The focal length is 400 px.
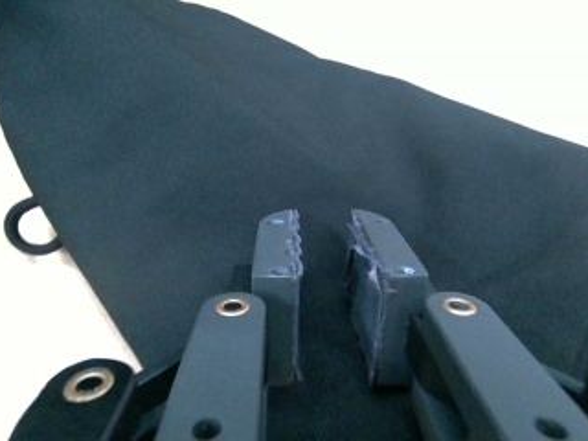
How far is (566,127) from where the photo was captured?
7.45 inches

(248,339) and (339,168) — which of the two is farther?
(339,168)

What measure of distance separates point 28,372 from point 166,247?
7.8 centimetres

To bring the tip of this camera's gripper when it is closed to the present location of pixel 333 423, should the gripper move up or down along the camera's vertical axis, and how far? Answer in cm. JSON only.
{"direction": "down", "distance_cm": 4.0}

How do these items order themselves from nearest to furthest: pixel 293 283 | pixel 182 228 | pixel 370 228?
pixel 293 283
pixel 370 228
pixel 182 228

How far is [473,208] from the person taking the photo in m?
0.15

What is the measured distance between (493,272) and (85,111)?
18.8cm

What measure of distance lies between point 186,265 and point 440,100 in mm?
129

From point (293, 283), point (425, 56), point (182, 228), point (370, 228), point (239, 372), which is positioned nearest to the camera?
point (239, 372)

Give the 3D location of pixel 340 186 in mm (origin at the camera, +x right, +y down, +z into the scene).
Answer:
(19, -14, 164)

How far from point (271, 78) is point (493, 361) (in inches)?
6.58

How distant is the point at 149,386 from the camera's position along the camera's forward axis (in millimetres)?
64

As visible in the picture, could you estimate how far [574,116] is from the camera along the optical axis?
0.19 m

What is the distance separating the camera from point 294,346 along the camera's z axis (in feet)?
0.27

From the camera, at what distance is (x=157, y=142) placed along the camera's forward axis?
0.582 feet

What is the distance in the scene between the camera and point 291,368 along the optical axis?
8.4cm

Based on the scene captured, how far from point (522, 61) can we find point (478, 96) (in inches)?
1.49

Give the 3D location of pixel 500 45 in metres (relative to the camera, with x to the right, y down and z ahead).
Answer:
(0.118, -0.100, 0.228)

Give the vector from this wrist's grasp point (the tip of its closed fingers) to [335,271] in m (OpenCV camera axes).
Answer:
(0.007, 0.011, 0.025)

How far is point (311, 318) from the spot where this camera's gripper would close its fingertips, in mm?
25

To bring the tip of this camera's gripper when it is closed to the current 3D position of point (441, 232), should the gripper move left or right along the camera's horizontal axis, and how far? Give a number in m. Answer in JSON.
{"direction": "right", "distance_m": 0.047}

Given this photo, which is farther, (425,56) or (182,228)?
(425,56)

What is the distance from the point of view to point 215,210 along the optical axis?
0.534ft

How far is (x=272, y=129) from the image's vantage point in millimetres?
178

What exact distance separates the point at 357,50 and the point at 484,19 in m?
0.08

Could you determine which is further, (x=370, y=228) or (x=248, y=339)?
(x=370, y=228)

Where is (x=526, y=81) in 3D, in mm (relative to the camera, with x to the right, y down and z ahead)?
(122, -73, 209)
